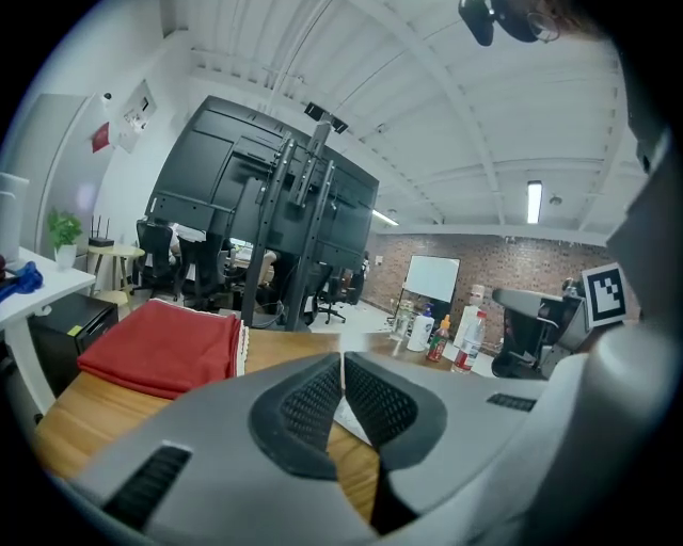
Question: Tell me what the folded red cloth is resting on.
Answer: The wooden table

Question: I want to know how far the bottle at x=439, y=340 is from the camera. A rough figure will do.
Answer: Approximately 0.5 m.

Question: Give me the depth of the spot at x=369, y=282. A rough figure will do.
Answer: Approximately 5.6 m.

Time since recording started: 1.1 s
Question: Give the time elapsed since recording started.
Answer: 1.1 s

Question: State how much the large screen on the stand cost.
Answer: The photo can't show what the screen cost, so I can't tell.

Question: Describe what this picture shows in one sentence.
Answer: A fisheye view past a gray gripper with black textured fingertips shows a wooden table with a folded red cloth and several bottles, with a large screen seen from behind, office chairs and a brick wall in the background.

